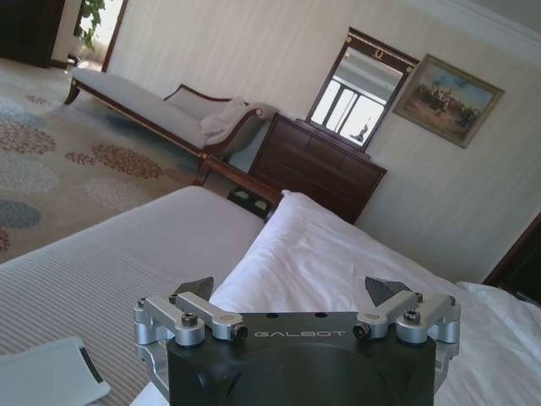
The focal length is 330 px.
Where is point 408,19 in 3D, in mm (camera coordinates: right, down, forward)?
(1299, -1802, 3154)

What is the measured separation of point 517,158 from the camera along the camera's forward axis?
323.6 cm

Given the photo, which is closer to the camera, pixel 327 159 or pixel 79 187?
pixel 79 187

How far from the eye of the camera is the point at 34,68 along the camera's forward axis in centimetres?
386.0

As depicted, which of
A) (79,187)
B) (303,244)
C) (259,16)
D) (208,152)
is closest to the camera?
(303,244)

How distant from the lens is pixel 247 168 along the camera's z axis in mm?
3696

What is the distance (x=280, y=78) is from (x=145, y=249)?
9.641ft

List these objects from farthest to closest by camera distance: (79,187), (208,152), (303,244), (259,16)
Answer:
1. (259,16)
2. (208,152)
3. (79,187)
4. (303,244)

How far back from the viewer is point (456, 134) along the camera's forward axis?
10.789 feet

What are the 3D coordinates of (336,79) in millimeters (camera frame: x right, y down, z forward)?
(652, -1294, 3365)

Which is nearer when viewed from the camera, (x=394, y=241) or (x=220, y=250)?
(x=220, y=250)

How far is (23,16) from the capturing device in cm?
360.5

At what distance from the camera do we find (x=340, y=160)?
311.1 cm

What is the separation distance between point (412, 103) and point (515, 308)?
231.2cm

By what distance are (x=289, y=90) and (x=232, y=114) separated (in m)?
0.737

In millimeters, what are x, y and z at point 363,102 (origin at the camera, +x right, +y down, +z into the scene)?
(926, -1064, 3368)

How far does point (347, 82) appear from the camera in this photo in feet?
10.992

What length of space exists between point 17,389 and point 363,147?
11.017 feet

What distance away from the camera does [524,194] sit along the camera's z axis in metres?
3.294

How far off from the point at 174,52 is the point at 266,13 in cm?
109.6

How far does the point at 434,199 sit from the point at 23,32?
4845mm

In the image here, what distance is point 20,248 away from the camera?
4.574ft

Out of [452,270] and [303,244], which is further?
[452,270]
